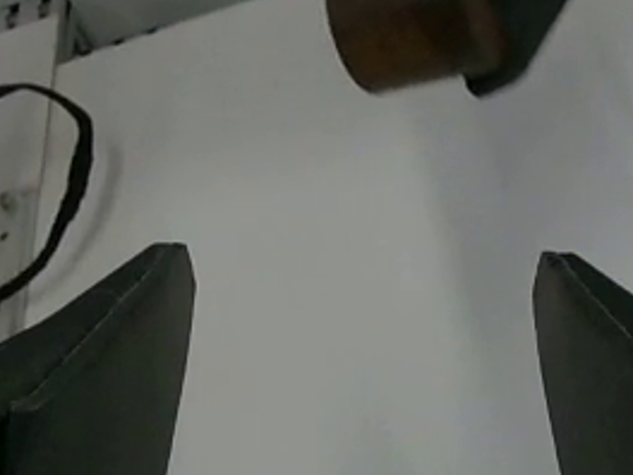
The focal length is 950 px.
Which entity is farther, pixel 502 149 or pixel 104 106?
pixel 104 106

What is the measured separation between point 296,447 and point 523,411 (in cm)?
11.3

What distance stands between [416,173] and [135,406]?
0.447 metres

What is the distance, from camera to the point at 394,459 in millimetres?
458

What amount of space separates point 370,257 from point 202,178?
0.465 feet

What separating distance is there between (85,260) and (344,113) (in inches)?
7.41

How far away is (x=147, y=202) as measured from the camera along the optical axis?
2.030 ft

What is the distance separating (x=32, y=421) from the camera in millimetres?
90

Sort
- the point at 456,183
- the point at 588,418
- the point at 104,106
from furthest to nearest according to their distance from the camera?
the point at 104,106 → the point at 456,183 → the point at 588,418

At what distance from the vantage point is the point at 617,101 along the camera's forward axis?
549mm

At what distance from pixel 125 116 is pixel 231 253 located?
0.171 meters

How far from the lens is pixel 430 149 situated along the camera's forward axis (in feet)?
1.875

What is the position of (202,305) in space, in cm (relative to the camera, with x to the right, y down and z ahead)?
(-6.4, 3.8, 55.2)

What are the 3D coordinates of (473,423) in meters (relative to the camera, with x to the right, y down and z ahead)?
(0.075, 0.088, 0.455)

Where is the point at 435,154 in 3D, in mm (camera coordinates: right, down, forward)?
(72, -51, 567)

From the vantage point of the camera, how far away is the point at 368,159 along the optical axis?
0.583m

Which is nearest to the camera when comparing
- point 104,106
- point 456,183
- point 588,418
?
point 588,418

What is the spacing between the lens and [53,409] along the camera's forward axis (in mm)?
96

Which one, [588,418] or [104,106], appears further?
[104,106]

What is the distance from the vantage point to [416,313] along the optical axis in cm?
50.3

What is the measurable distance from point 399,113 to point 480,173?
0.259 ft

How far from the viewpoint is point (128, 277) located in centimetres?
13.5
